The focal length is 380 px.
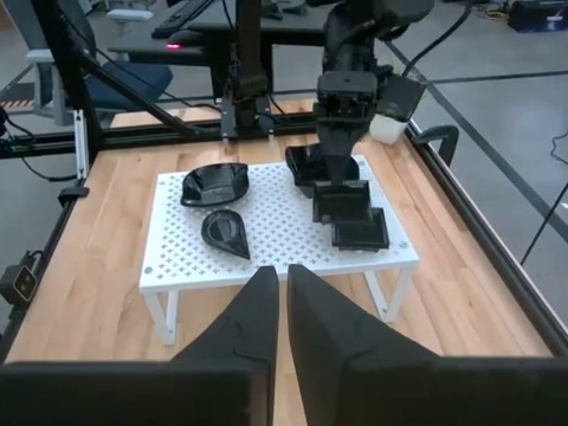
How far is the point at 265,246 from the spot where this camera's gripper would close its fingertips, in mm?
352

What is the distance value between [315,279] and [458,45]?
425.3 centimetres

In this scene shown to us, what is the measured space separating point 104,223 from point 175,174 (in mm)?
219

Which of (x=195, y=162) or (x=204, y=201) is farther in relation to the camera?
(x=195, y=162)

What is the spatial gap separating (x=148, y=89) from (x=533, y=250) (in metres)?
1.783

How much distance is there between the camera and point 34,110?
1.824 meters

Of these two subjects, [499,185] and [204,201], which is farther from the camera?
[499,185]

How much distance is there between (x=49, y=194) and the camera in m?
2.016

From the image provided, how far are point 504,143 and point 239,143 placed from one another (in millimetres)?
2151

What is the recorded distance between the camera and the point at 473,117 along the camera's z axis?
2713 millimetres

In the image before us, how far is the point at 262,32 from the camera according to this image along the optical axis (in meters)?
1.096

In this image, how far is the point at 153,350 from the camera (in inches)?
19.78

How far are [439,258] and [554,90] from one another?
3.082 meters

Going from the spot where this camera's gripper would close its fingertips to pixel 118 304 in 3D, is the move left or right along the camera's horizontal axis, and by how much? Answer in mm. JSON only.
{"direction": "left", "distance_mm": 250}

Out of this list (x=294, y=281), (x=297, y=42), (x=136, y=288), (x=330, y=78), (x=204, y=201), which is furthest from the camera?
(x=297, y=42)

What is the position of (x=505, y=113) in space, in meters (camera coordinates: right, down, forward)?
(1.503, -0.682, 2.748)

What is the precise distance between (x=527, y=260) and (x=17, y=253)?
2.312 m

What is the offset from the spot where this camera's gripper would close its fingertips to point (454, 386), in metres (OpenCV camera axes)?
(0.015, -0.003, -0.074)

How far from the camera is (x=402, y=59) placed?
3468mm

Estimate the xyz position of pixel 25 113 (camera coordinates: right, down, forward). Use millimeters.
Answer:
(-1912, -741, 2649)

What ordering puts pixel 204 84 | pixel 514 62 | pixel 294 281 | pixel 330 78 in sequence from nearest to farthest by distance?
pixel 294 281 → pixel 330 78 → pixel 204 84 → pixel 514 62

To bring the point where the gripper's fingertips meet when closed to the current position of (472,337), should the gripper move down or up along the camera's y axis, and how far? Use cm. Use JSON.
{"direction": "down", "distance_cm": 14.7}

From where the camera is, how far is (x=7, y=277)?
0.522 metres

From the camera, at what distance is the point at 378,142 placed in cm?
88.6

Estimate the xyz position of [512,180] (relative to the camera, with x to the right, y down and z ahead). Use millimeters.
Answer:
(1233, -176, 2186)

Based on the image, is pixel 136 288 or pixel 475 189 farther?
pixel 475 189

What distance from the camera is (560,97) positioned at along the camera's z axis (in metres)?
2.911
